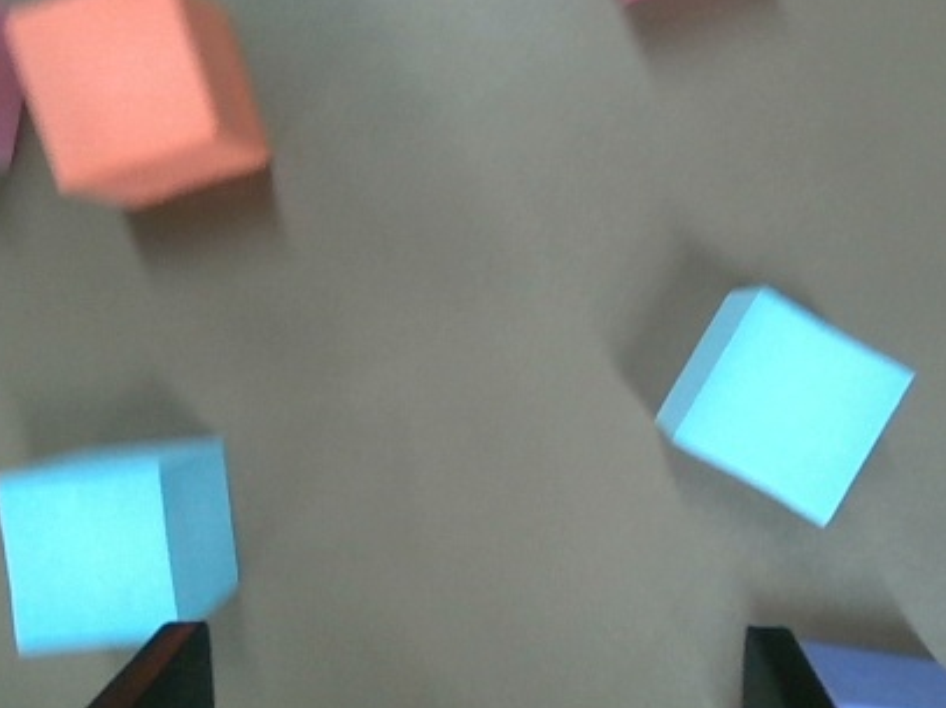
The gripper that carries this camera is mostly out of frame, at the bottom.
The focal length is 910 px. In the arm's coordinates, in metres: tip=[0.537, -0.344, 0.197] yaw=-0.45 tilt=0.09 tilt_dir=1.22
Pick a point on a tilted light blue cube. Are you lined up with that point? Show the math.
Tilted light blue cube: at (788, 406)
Where the gripper would land: (514, 487)
Gap right in the picture ≈ 0.096 m
Gap up in the picture ≈ 0.036 m
Picture right, in the arm's axes = (cos(yaw), sin(yaw)) = (cos(-0.45), sin(-0.45)) = (0.900, -0.435)
Picture up, in the arm's axes = (-sin(yaw), cos(yaw)) = (0.435, 0.900)
Move = gap right × picture right + gap up × picture up = 0.096 × (0.900, -0.435) + 0.036 × (0.435, 0.900) = (0.102, -0.009) m
Target = tip + move = (0.537, -0.344) + (0.102, -0.009) = (0.639, -0.353) m
Distance to move = √(0.102² + (-0.009)²) = 0.102 m
Lined up (within 0.02 m)? 0.102 ≥ 0.02, so no
